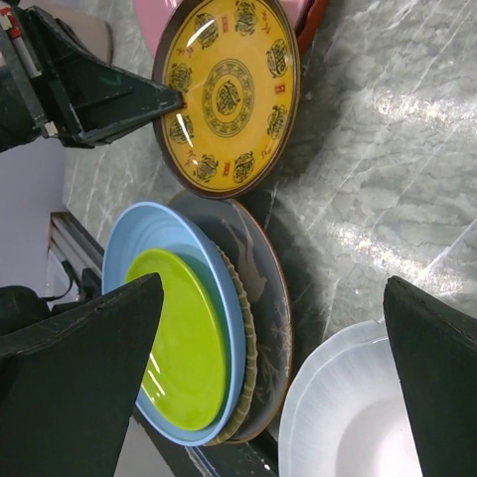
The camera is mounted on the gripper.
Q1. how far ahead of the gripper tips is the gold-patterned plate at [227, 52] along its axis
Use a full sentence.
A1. To be level with the gold-patterned plate at [227, 52], the gripper must still advance 204 millimeters.

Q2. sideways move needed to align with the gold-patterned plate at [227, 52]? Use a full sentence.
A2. The side offset from the fingertips to the gold-patterned plate at [227, 52] works out to 38 millimeters to the left.

